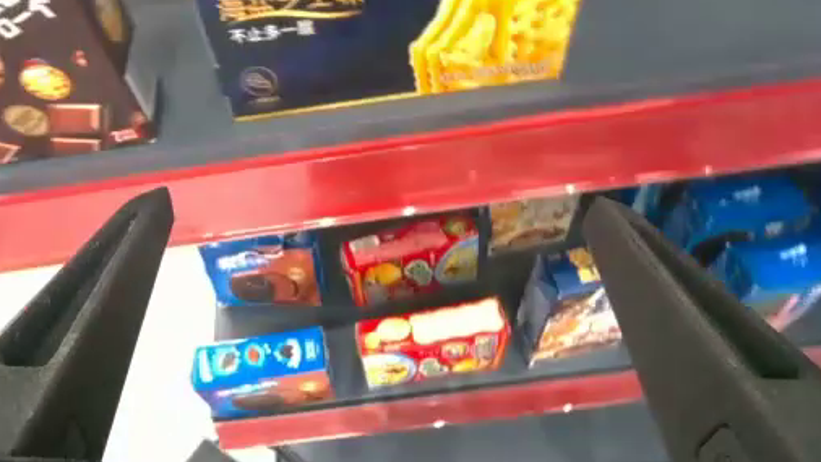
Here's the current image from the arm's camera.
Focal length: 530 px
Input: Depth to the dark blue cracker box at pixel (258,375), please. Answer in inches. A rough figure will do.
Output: Roughly 20 inches.
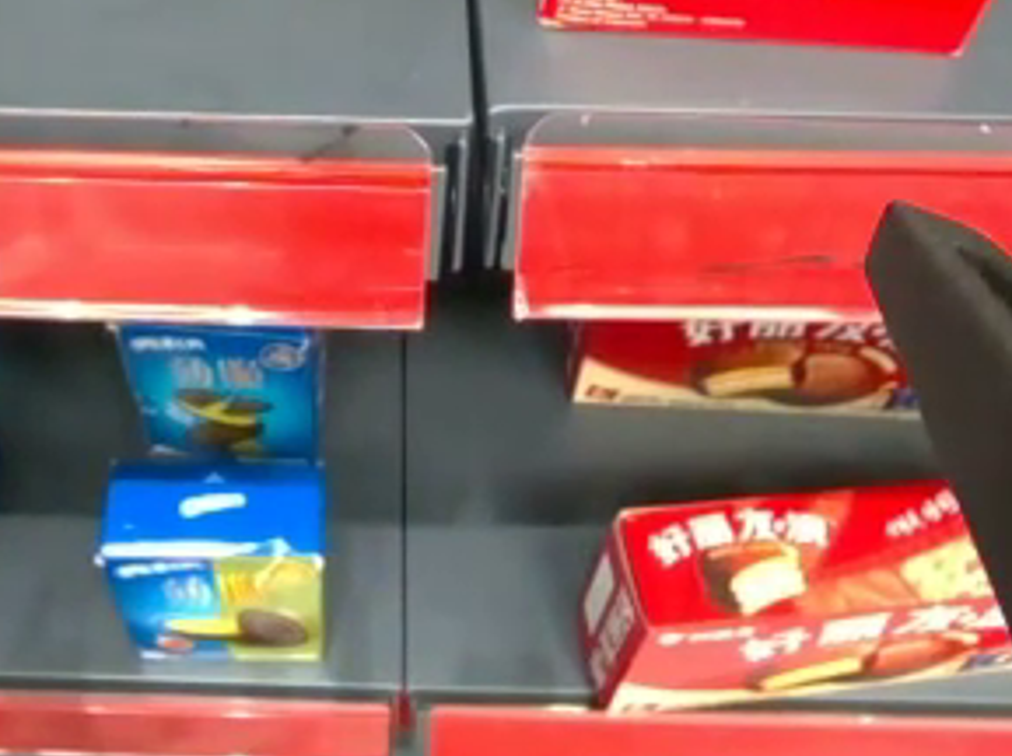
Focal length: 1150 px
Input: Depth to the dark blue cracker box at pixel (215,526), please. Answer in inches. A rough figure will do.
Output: Roughly 19 inches.
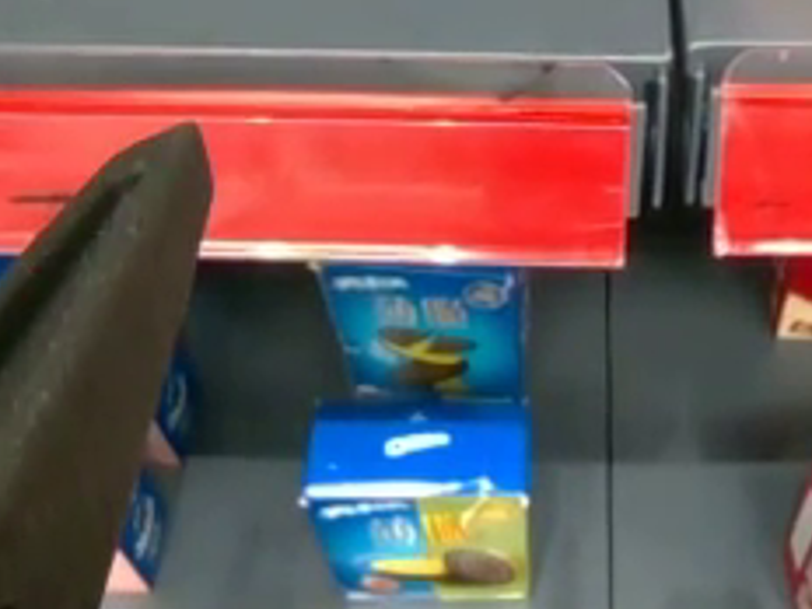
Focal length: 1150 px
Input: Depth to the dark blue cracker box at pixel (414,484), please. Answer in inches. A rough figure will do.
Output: Roughly 19 inches.
